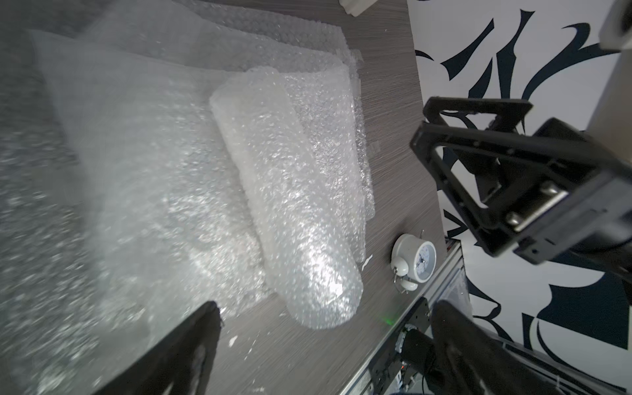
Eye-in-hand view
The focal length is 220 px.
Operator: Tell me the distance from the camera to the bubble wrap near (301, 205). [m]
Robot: 0.218
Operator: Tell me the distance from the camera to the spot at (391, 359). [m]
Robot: 0.438
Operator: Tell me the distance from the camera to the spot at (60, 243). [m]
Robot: 0.172
